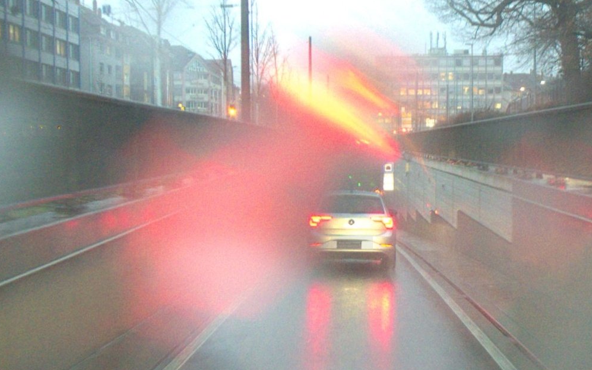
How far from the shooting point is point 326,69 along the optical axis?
194 feet

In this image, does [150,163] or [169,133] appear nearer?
[150,163]

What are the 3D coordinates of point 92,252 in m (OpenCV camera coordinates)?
(-1.67, 0.52, 8.03)

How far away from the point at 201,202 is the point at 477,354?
653cm

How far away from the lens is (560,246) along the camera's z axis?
12.2 m

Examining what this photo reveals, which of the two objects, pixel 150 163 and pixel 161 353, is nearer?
pixel 161 353

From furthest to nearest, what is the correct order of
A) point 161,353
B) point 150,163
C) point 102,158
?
point 150,163 > point 102,158 > point 161,353

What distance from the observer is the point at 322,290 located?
1709cm

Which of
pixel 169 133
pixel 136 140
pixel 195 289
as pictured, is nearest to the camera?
pixel 136 140

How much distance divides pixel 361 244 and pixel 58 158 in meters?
9.65

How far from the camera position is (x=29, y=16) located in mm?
35160

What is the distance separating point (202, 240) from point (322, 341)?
3.87 meters

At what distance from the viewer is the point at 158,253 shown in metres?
10.9

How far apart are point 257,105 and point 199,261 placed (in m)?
26.3

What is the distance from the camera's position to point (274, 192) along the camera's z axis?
2722 cm

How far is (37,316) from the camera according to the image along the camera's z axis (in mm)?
6656

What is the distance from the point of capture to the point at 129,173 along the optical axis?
1070cm

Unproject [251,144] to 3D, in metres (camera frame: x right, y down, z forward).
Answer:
(-1.07, -0.92, 23.20)

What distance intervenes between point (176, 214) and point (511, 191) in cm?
672

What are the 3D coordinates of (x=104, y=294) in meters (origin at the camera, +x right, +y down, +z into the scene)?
(-1.67, 0.91, 8.54)

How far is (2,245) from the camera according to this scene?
237 inches

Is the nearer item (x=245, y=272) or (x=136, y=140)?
(x=136, y=140)

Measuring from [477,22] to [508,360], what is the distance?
167 ft
